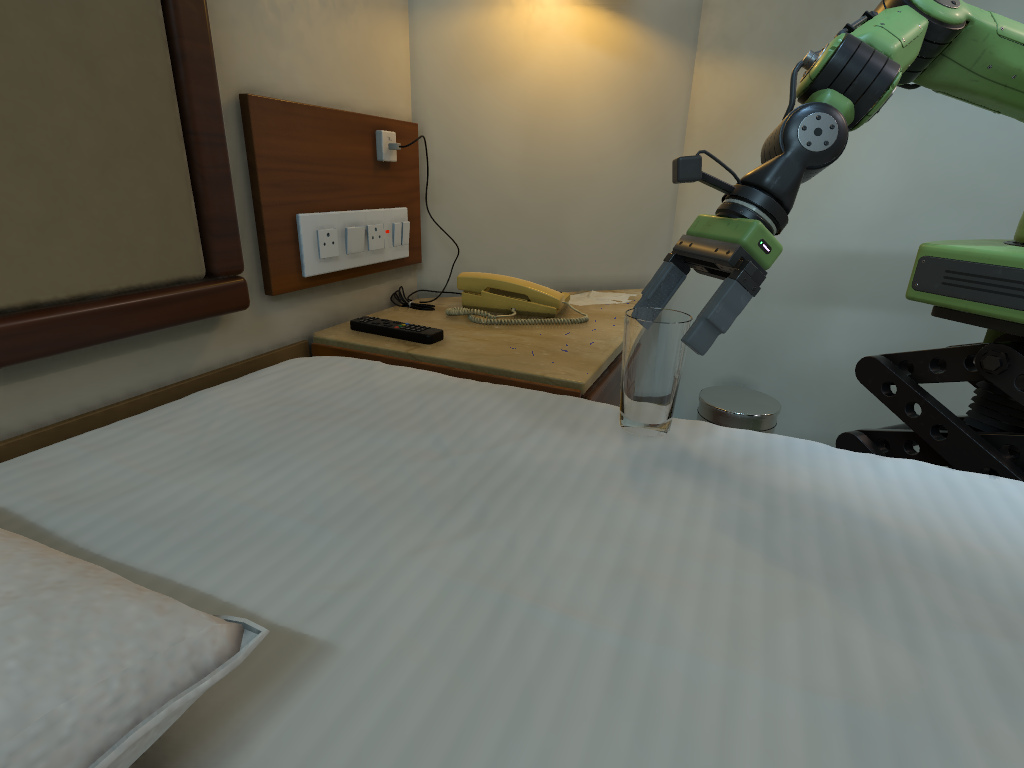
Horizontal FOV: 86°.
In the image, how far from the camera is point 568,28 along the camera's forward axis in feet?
3.796

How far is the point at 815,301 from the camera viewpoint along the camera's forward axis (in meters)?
1.332

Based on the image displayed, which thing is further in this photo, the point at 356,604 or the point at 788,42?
the point at 788,42

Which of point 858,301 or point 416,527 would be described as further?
point 858,301

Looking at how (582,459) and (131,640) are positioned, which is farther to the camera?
(582,459)

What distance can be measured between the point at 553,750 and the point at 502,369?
0.576m

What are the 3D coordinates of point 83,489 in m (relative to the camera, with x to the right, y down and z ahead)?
(-0.368, 0.090, 0.469)

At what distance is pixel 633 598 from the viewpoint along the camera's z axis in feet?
1.195

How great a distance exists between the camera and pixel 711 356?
57.97 inches

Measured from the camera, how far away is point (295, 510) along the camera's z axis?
17.68 inches

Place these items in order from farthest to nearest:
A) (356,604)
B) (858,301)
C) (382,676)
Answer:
1. (858,301)
2. (356,604)
3. (382,676)

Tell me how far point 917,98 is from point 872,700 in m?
1.311

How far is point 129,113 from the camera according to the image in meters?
0.596

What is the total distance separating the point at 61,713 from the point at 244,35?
837 millimetres

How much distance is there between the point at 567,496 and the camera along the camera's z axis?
1.564ft

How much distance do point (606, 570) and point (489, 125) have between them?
1.044m

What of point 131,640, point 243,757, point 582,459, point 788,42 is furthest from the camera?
point 788,42

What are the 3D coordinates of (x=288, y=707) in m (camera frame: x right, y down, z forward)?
(-0.116, 0.168, 0.283)

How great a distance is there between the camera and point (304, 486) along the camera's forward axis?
1.578 feet

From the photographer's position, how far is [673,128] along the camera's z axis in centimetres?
131.5

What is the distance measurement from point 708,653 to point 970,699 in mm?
139

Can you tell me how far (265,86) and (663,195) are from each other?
937 millimetres

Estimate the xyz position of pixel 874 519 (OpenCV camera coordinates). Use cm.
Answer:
(30.3, 11.3, 45.7)
